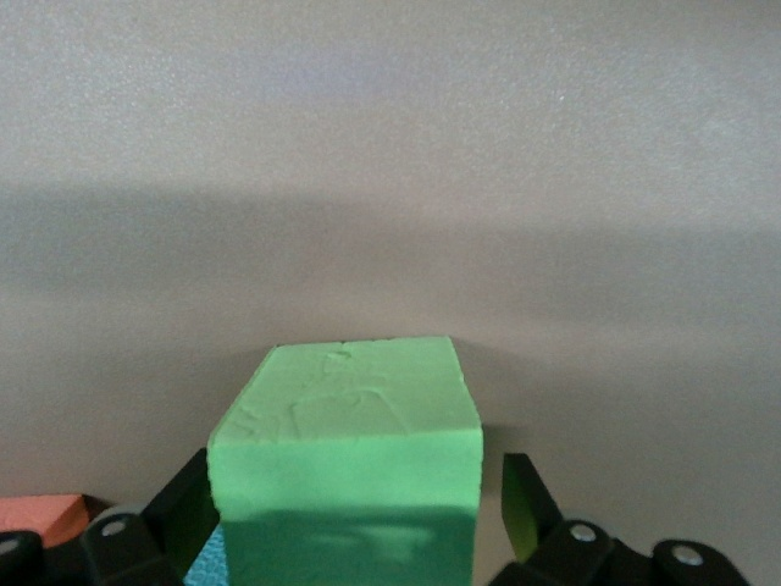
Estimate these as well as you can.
Sideways and up-down adjustment to point the claw at the green block at (345, 454) (inches)? Use a full sentence. The gripper is lined up with the green block at (345, 454) once it moves 0.0 inches to the left and 1.3 inches up.
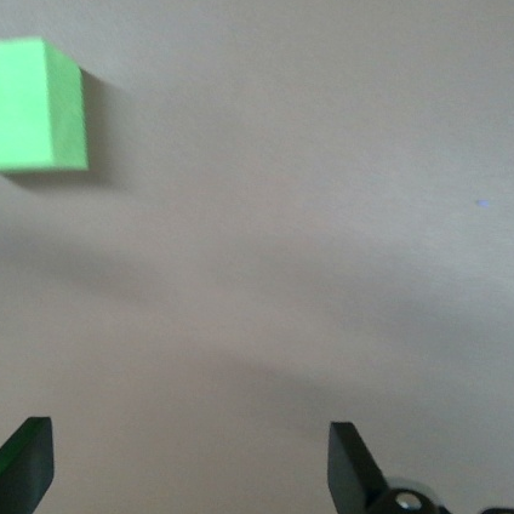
Sideways and up-down adjustment to point the claw at the green block at (7, 108) (inches)? Use a full sentence. The gripper is lined up with the green block at (7, 108) once it moves 3.8 inches to the left and 5.3 inches up.
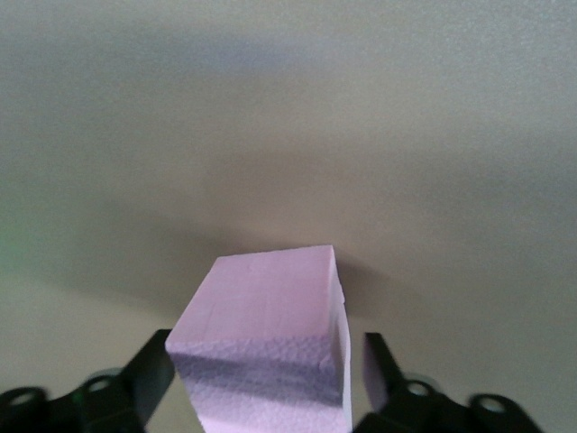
Sideways and up-down adjustment to point the claw at the pink block at (259, 343) (inches)? Use a full sentence. The gripper is lined up with the pink block at (259, 343) once it moves 0.0 inches to the left and 1.0 inches up.
